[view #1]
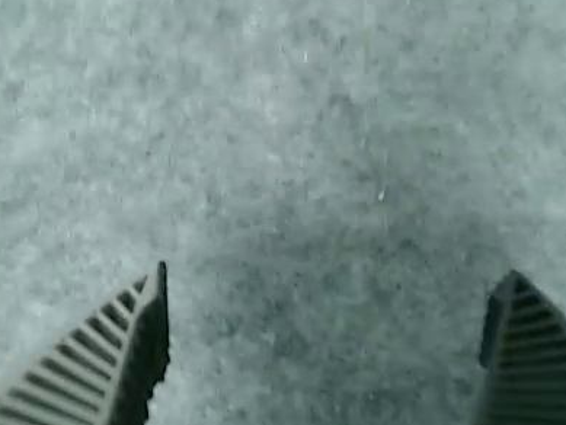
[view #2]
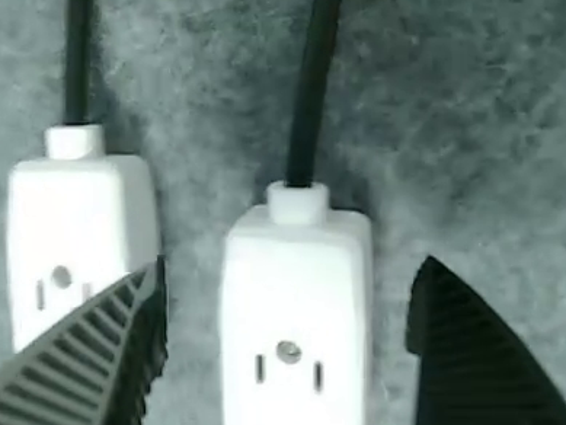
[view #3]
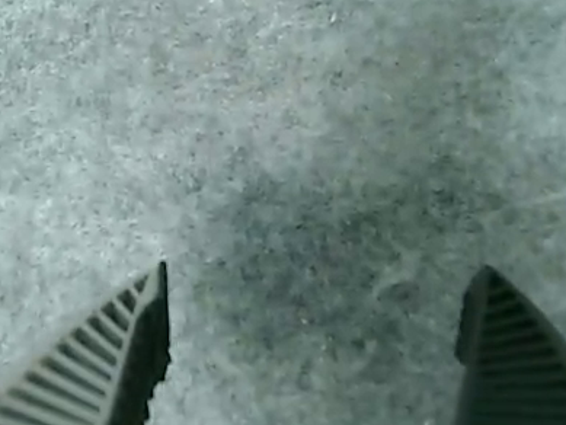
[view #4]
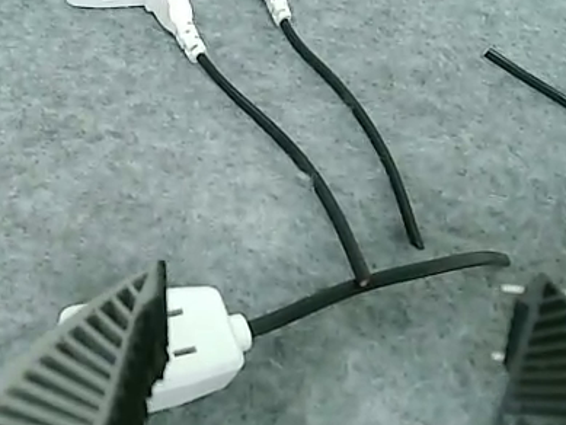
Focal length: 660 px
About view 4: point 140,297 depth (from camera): 4.5 inches
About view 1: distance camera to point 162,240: 6.1 inches
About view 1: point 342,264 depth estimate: 6.1 inches
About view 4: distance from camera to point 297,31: 10.6 inches
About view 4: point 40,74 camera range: 8.5 inches
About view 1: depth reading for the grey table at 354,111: 6.3 inches
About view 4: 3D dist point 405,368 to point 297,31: 5.4 inches
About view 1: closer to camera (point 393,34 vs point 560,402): point 560,402
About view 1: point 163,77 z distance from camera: 6.5 inches
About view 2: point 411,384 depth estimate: 6.0 inches
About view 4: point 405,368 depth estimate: 8.6 inches
